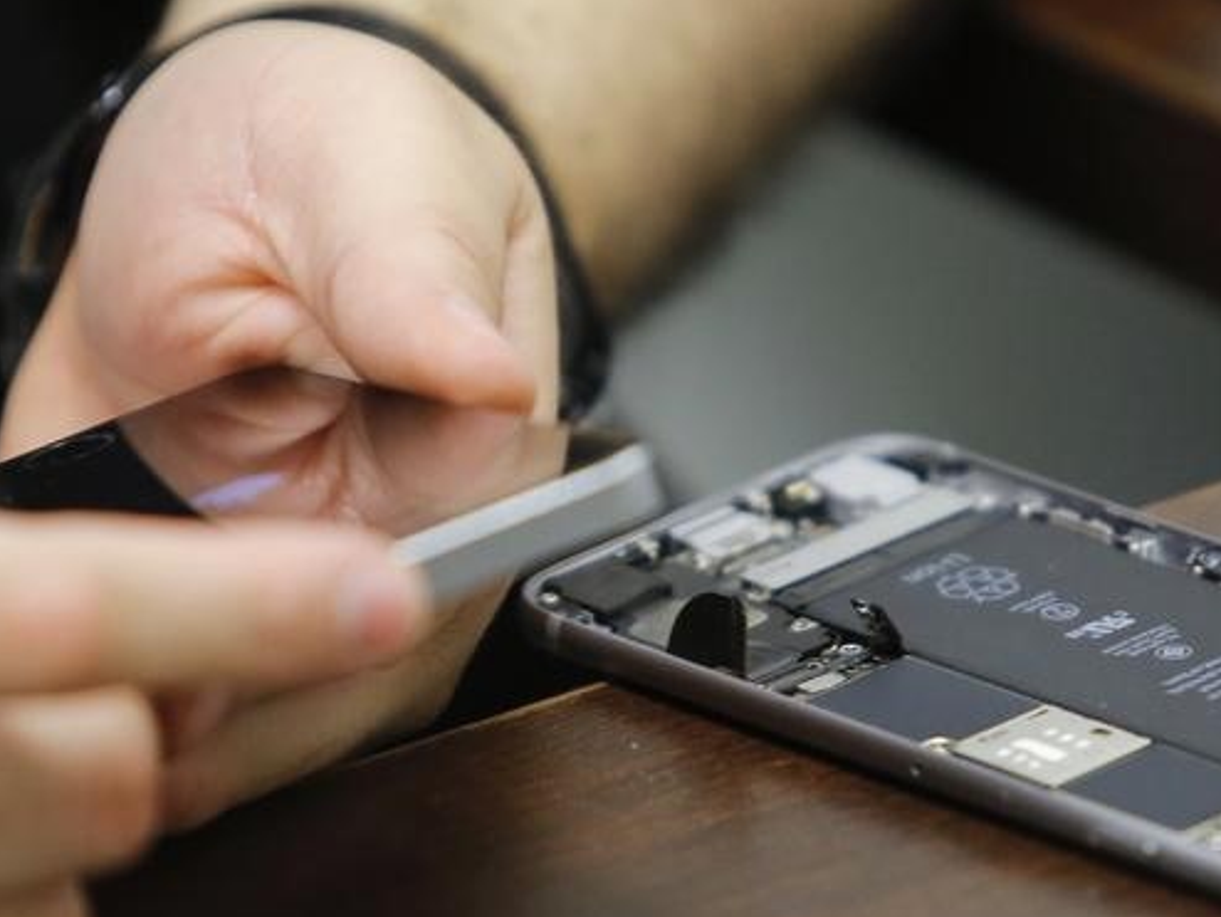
Who's farther from the camera here, the black wristband or the phone battery?
black wristband
how far is the phone battery at (1192, 661) from the black wristband at (107, 105) in real life
[centimeters] Leave out the unit.
22.4
Which of these two is further from the camera: pixel (846, 693), pixel (643, 265)?
pixel (643, 265)
Who's closer to the camera, pixel (124, 280) or pixel (829, 782)?
pixel (829, 782)
Between pixel (829, 782) and pixel (124, 280), how far is it? [centimeters] Leave out the unit.
15.9
need distance pixel (846, 693) to pixel (643, 265)
[centimeters] Leave out the unit.
29.8
